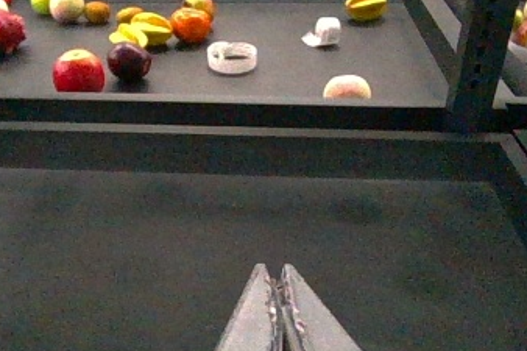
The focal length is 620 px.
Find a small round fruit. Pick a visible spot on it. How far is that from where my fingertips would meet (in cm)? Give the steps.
Where the fingertips would meet: at (256, 279), depth ~ 10.0 cm
Small round fruit: at (192, 24), depth ~ 132.5 cm
Forward = object depth - fingertip depth = 132.5 - 10.0 = 122.5 cm
Right of the fingertips ~ -4.1 cm
Down from the fingertips ~ -26.9 cm
Distance = sqrt(forward**2 + right**2 + down**2) = sqrt(122.5**2 + (-4.1)**2 + (-26.9)**2) = 125.5 cm
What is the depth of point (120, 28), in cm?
129.9
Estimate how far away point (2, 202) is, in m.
0.864
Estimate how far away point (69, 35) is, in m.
1.392
